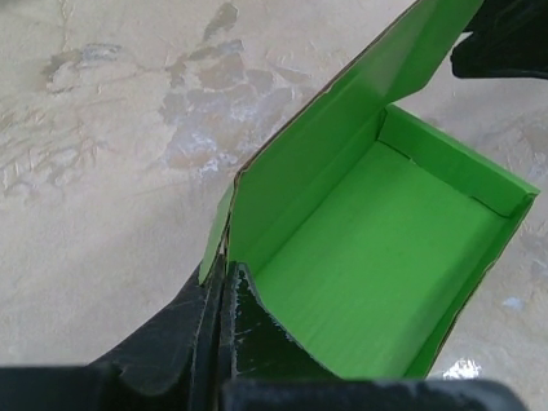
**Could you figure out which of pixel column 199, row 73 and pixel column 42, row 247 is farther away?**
Pixel column 199, row 73

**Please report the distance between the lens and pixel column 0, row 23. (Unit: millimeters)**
269 millimetres

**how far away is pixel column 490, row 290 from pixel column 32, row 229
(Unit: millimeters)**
223 millimetres

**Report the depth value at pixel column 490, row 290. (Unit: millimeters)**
255 millimetres

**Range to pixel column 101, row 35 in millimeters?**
277 millimetres

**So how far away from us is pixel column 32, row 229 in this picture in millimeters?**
229 millimetres

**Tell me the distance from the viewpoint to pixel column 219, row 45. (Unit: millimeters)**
287 millimetres

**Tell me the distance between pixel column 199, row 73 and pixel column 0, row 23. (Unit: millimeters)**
114 millimetres

